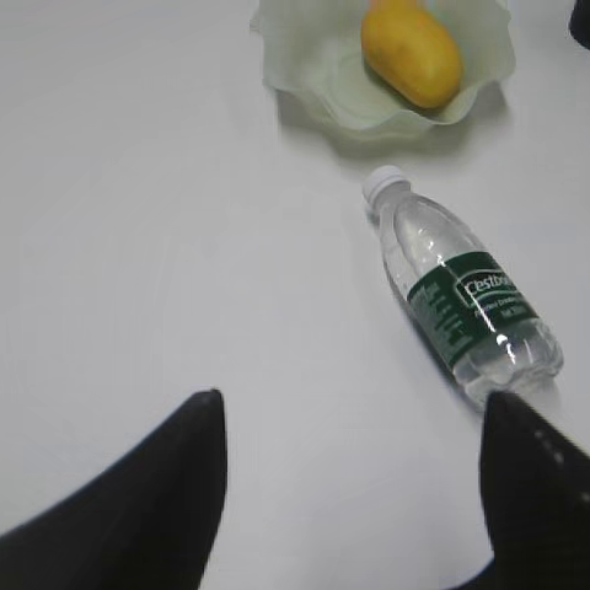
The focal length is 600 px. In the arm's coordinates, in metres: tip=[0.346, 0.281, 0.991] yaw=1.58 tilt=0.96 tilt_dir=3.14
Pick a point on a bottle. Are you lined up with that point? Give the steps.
Bottle: at (466, 295)
Spot straight below the gripper: (331, 585)
Gap right in the picture ≈ 0.074 m
Gap up in the picture ≈ 0.144 m
Picture right, in the arm's axes = (cos(yaw), sin(yaw)) = (cos(1.58), sin(1.58)) = (-0.009, 1.000)
Picture up, in the arm's axes = (-sin(yaw), cos(yaw)) = (-1.000, -0.009)
Move = gap right × picture right + gap up × picture up = 0.074 × (-0.009, 1.000) + 0.144 × (-1.000, -0.009) = (-0.145, 0.073) m
Target = tip + move = (0.346, 0.281) + (-0.145, 0.073) = (0.201, 0.354) m
Distance to move = √((-0.145)² + 0.073²) = 0.162 m
Lined up (within 0.02 m)? 0.162 ≥ 0.02, so no
